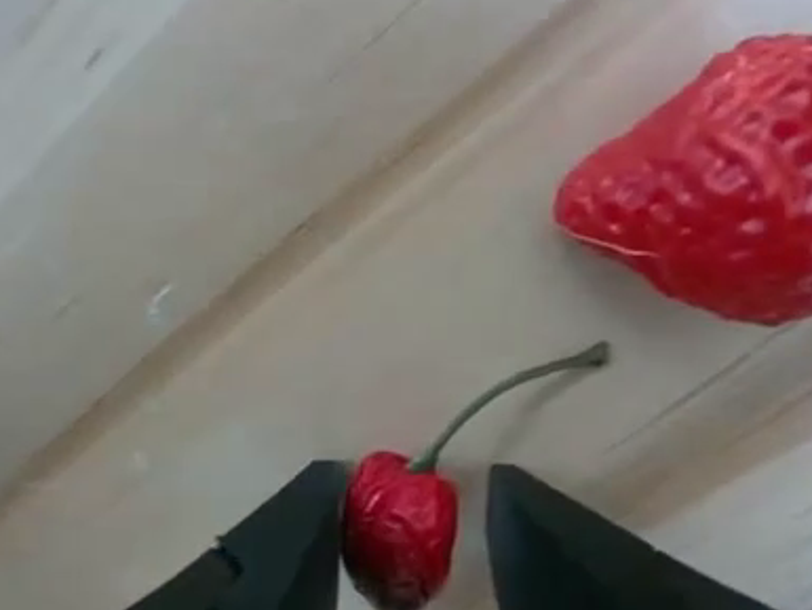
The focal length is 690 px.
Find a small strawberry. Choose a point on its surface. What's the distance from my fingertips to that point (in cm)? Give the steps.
Where the fingertips would meet: at (414, 491), depth ≈ 11.0 cm
Small strawberry: at (718, 199), depth ≈ 7.1 cm
Ahead = object depth - fingertip depth = 7.1 - 11.0 = -3.9 cm
Right of the fingertips ≈ 2.8 cm
Down from the fingertips ≈ -3.7 cm
Straight-line distance = √(ahead² + right² + down²) = √((-3.9)² + 2.8² + (-3.7)²) = 6.1 cm
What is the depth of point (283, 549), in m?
0.074
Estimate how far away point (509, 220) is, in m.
0.094
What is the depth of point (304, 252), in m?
0.096
